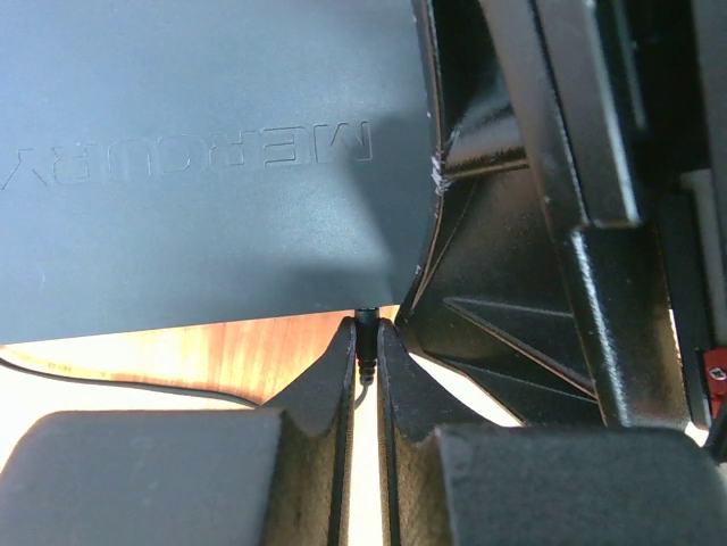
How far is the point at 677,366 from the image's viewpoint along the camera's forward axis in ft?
0.212

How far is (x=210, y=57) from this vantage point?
120 mm

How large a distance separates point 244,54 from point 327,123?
0.096 feet

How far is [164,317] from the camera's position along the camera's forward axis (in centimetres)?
12.5

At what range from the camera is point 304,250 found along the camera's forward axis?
12.7 cm

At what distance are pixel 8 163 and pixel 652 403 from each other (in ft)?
0.519

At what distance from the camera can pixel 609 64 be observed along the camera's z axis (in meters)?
0.039

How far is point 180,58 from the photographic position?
0.119 meters

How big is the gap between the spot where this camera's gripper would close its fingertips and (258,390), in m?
0.042

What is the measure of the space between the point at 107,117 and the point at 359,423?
0.122 m

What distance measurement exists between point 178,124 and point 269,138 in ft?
0.082

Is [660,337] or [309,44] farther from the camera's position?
[309,44]

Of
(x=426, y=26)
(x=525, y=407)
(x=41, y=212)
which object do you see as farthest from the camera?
(x=41, y=212)

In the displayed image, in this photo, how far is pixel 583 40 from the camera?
0.129ft

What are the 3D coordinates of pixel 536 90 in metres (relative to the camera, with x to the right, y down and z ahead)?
(0.017, -0.019, 0.044)

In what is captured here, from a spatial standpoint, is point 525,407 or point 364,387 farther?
point 364,387

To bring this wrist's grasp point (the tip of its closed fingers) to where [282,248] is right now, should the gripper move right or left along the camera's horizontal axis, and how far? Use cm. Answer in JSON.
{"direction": "left", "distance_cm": 2.4}

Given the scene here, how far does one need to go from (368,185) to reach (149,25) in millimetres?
73

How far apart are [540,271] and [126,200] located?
0.109 meters

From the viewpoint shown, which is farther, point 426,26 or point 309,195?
point 309,195

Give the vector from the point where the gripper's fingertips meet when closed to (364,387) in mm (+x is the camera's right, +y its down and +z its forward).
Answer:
(-1, 18, 3)

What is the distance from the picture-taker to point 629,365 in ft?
0.189

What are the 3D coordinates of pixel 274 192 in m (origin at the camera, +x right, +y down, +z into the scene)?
(-0.027, -0.023, 0.124)

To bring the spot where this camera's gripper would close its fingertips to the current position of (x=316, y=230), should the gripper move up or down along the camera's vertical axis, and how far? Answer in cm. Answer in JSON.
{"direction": "up", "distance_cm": 3.3}

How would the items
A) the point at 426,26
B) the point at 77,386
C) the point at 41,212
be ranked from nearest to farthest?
the point at 426,26, the point at 41,212, the point at 77,386

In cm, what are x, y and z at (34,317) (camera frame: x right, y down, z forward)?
(-9.4, 1.2, 12.2)

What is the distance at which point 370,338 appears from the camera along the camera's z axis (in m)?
0.132
